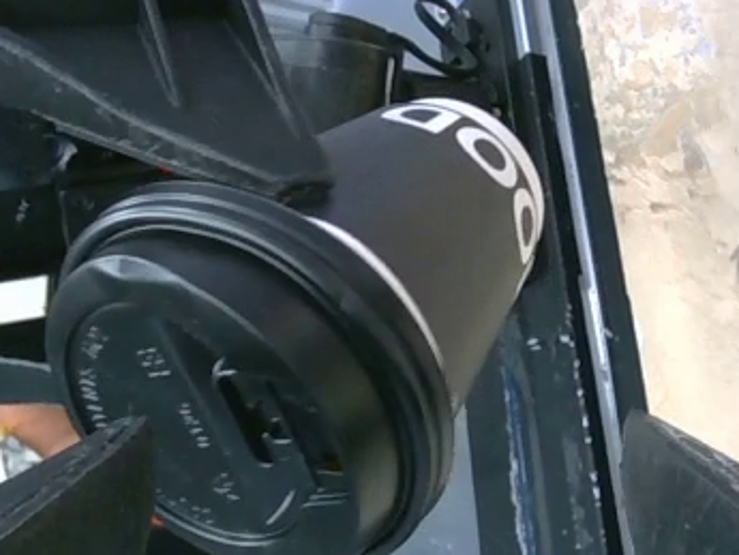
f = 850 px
What's the range from the camera to pixel (18, 172) (centimetres)? 22.5
Hey, which is nearer the camera, pixel (513, 86) or pixel (223, 399)? pixel (223, 399)
How far is pixel (446, 131) from me, looking through this camera (centimetres)? 21.2
How far back from the lens is pixel (478, 487) (centimetres)? 48.9
